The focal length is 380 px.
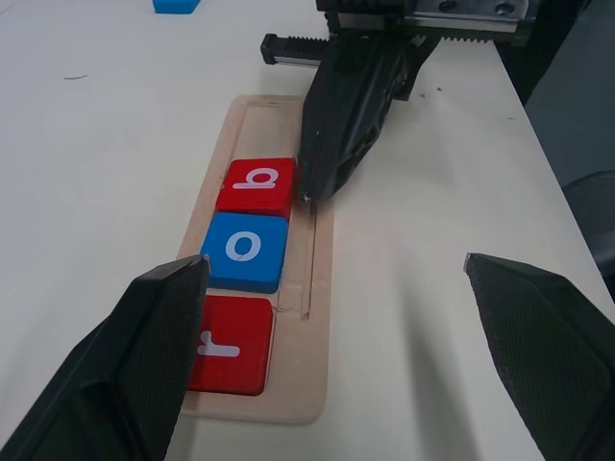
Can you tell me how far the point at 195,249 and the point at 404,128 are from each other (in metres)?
0.130

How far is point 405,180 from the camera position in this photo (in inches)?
7.16

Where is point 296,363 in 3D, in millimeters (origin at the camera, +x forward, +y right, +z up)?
(123, -4, -43)

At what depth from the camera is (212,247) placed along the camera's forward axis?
0.470ft

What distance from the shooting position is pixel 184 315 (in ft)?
0.280

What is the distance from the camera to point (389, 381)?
12.4cm

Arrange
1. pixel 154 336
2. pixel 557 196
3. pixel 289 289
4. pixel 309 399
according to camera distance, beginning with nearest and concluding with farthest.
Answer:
pixel 154 336
pixel 309 399
pixel 289 289
pixel 557 196

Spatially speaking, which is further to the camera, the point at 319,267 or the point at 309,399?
the point at 319,267

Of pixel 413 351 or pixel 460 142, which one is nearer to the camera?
pixel 413 351

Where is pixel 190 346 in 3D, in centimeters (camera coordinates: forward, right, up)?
(8.8, -2.8, -2.7)

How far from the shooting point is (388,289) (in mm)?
145

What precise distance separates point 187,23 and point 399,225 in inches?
9.71

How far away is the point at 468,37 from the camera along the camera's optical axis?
14.0cm

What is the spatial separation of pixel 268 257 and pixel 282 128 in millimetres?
88

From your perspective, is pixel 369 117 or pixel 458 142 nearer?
pixel 369 117

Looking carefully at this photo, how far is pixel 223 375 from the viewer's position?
0.115 metres

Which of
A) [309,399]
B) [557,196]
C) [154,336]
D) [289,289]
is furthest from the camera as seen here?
[557,196]

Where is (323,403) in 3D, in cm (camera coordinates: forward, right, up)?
(11.8, 0.5, -5.4)

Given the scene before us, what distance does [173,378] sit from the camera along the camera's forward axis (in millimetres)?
77

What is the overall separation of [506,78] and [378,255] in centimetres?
17.1

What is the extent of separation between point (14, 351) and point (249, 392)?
9.0cm

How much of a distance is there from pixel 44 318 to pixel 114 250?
36 mm

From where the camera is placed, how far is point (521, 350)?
8.0 cm
